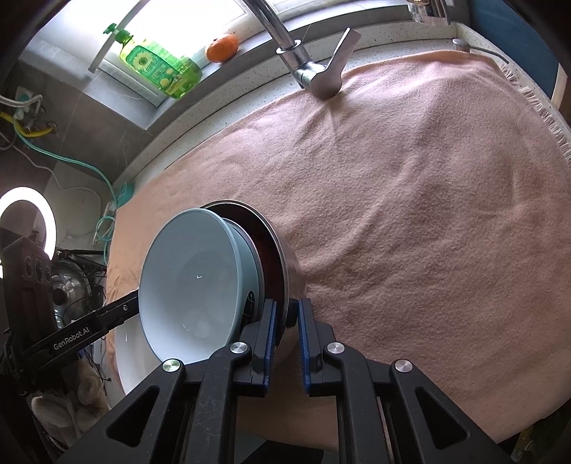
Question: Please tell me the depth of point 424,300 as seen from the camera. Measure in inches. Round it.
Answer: Roughly 5in from the viewpoint.

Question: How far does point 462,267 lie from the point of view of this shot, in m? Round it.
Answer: The depth is 0.13m.

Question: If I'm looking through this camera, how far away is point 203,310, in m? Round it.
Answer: Depth: 0.15m.

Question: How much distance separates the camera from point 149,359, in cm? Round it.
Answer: I'd estimate 25cm.

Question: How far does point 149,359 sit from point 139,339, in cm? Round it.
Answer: About 4cm apart.

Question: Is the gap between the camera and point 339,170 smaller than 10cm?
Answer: Nope

